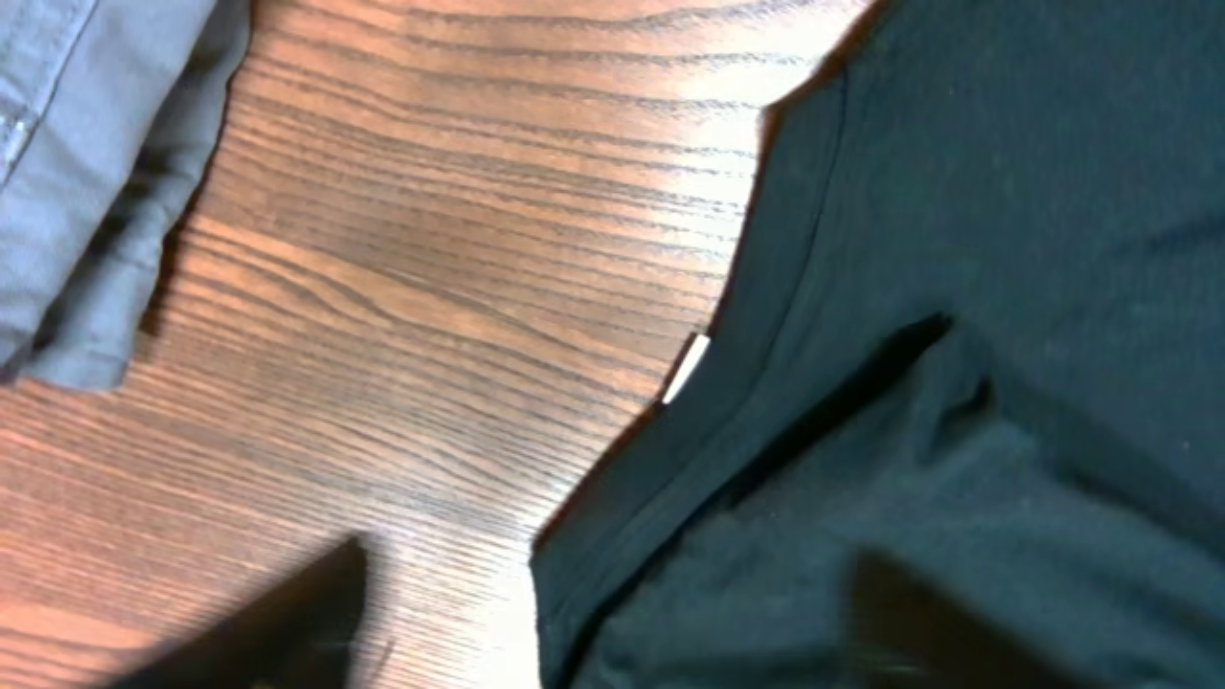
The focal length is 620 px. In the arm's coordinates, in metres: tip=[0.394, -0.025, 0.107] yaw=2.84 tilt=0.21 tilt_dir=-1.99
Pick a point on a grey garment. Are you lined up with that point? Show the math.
Grey garment: pixel (117, 66)
Spot straight below the gripper: (604, 361)
Offset right in the picture ≈ -0.108 m
Offset up in the picture ≈ 0.082 m
Picture right, in the arm's axes = (cos(yaw), sin(yaw)) = (cos(2.84), sin(2.84)) = (-0.955, 0.297)
Picture up, in the arm's axes = (-sin(yaw), cos(yaw)) = (-0.297, -0.955)
Move = offset right * picture right + offset up * picture up = -0.108 * (-0.955, 0.297) + 0.082 * (-0.297, -0.955) = (0.079, -0.110) m
Goal = tip + move = (0.394, -0.025) + (0.079, -0.110) = (0.473, -0.135) m
Length of the move = sqrt(0.079^2 + (-0.110)^2) = 0.135 m
Lined up (within 0.02 m)? 0.135 >= 0.02, so no
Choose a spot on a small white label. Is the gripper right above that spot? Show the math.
Small white label: pixel (699, 343)
Spot straight below the gripper: (604, 361)
Offset right in the picture ≈ 0.031 m
Offset up in the picture ≈ 0.008 m
Picture right, in the arm's axes = (cos(yaw), sin(yaw)) = (cos(2.84), sin(2.84)) = (-0.955, 0.297)
Picture up, in the arm's axes = (-sin(yaw), cos(yaw)) = (-0.297, -0.955)
Move = offset right * picture right + offset up * picture up = 0.031 * (-0.955, 0.297) + 0.008 * (-0.297, -0.955) = (-0.032, 0.002) m
Goal = tip + move = (0.394, -0.025) + (-0.032, 0.002) = (0.362, -0.023) m
Length of the move = sqrt((-0.032)^2 + 0.002^2) = 0.032 m
Lined up (within 0.02 m)? 0.032 >= 0.02, so no
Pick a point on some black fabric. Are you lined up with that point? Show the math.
Black fabric: pixel (908, 508)
Spot straight below the gripper: (604, 361)
Offset right in the picture ≈ 0.109 m
Offset up in the picture ≈ -0.053 m
Picture right, in the arm's axes = (cos(yaw), sin(yaw)) = (cos(2.84), sin(2.84)) = (-0.955, 0.297)
Picture up, in the arm's axes = (-sin(yaw), cos(yaw)) = (-0.297, -0.955)
Move = offset right * picture right + offset up * picture up = 0.109 * (-0.955, 0.297) + (-0.053) * (-0.297, -0.955) = (-0.088, 0.083) m
Goal = tip + move = (0.394, -0.025) + (-0.088, 0.083) = (0.306, 0.058) m
Length of the move = sqrt((-0.088)^2 + 0.083^2) = 0.121 m
Lined up (within 0.02 m)? 0.121 >= 0.02, so no
